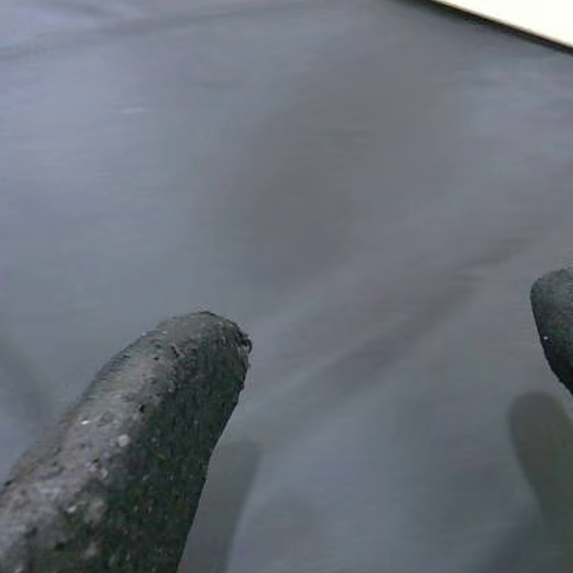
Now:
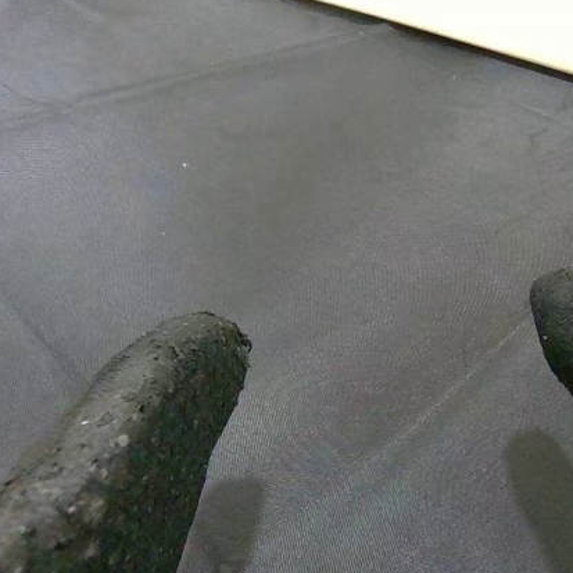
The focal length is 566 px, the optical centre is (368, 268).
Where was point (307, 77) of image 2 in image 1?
[278, 31]
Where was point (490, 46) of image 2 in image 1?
[478, 11]
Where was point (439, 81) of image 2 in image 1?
[415, 41]
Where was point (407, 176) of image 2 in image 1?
[359, 132]
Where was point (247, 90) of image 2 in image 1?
[213, 41]
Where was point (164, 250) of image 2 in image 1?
[90, 188]
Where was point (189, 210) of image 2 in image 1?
[125, 151]
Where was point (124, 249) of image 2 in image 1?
[49, 184]
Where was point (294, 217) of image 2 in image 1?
[232, 164]
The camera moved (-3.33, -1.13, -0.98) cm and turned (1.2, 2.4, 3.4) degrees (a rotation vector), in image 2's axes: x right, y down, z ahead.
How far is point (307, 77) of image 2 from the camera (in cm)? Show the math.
In image 1: (278, 31)
Lens distortion: small
Corrected for the turn = (278, 31) rotated by (-1.2, -2.4, -3.4) degrees = (241, 49)
Shift in x = 241 - 307 = -66 px
Pixels from centre = 241 - 368 = -127 px
Depth = (focal length · move right - pixels from centre · move ahead) / shift = (566 · (-3.33) - (-127) · (-0.98)) / (-66) = (-1884.78 - 124.46) / (-66) = -2009.24 / (-66) = 30.4 cm
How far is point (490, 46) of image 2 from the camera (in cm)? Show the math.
In image 1: (478, 11)
Lens distortion: small
Corrected for the turn = (478, 11) rotated by (-1.2, -2.4, -3.4) degrees = (438, 22)
Shift in x = 438 - 490 = -52 px
Pixels from centre = 438 - 368 = 70 px
Depth = (focal length · move right - pixels from centre · move ahead) / shift = (566 · (-3.33) - 70 · (-0.98)) / (-52) = (-1884.78 - (-68.6)) / (-52) = -1816.18 / (-52) = 34.9 cm
